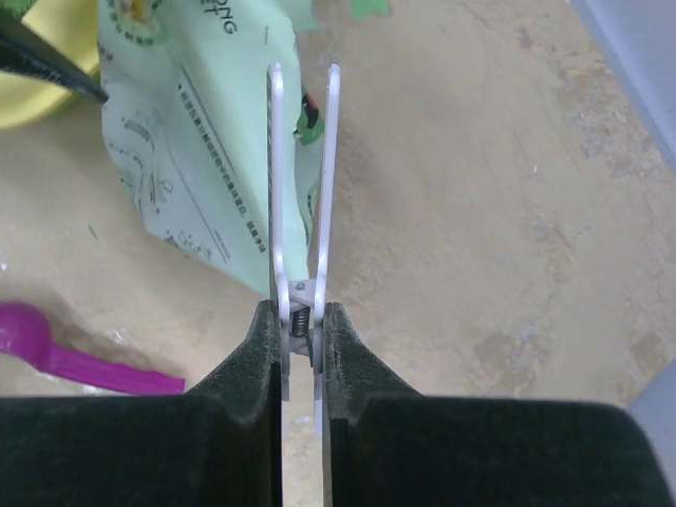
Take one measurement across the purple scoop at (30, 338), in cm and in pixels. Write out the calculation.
Real size ≈ 4.0 cm
Edge pixels: (24, 360), (39, 312)
Size in pixels = √((39 − 24)² + (360 − 312)²) = 50 px
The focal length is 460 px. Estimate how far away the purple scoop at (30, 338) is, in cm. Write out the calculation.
Distance from the camera = focal length × real size / size in pixels = 460 × 4.0 / 50 = 36.8 cm
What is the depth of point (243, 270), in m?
0.30
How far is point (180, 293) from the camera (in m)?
0.41
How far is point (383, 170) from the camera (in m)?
0.45
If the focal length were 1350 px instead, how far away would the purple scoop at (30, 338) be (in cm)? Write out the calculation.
Distance from the camera = focal length × real size / size in pixels = 1350 × 4.0 / 50 = 108.0 cm
